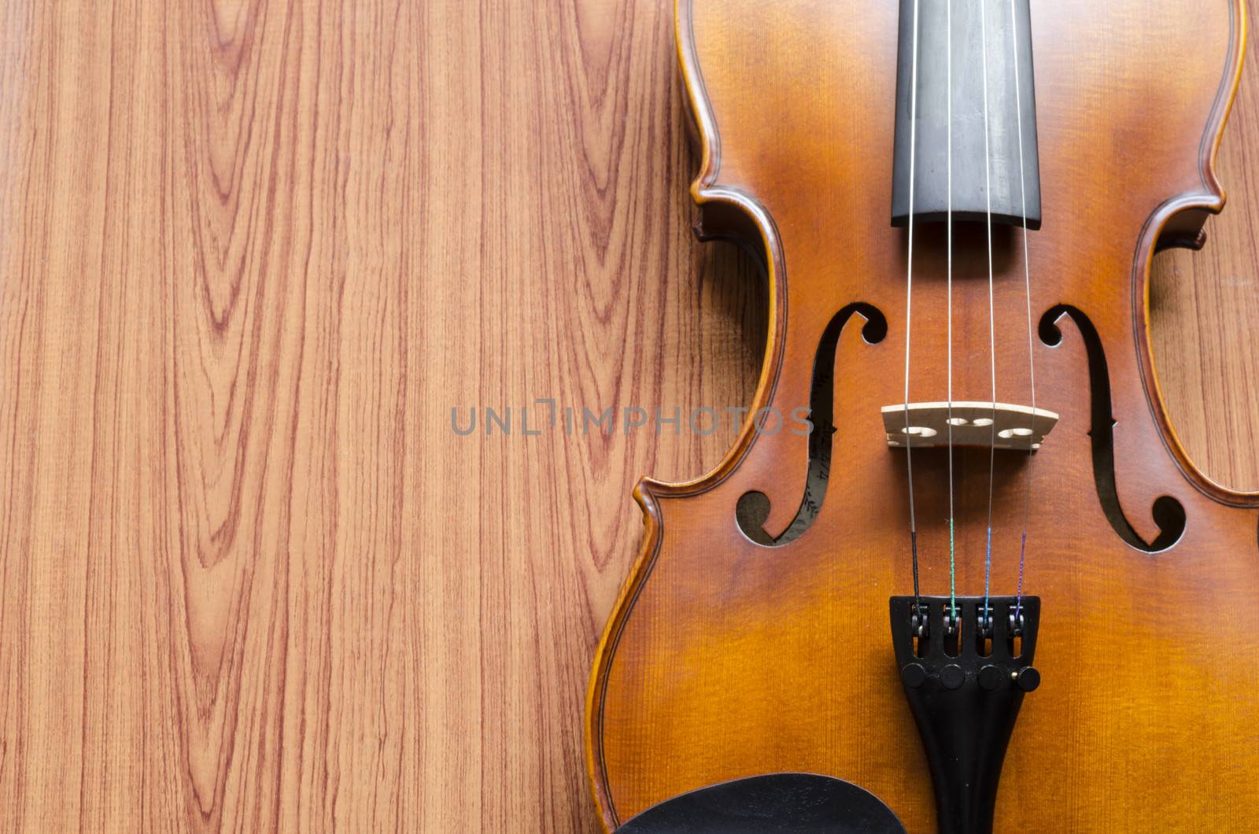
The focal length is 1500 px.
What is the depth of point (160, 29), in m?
0.467
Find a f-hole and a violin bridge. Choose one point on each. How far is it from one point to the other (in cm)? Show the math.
F-hole: pixel (1105, 437), depth ≈ 35.8 cm
Violin bridge: pixel (967, 425), depth ≈ 34.6 cm
Gap across the image ≈ 3.6 cm
Depth gap = 35.8 - 34.6 = 1.2 cm
Total distance = √(gap across the image² + depth gap²) = √(3.6² + 1.2²) = 3.8 cm
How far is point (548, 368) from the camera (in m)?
0.440
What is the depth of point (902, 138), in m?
0.371
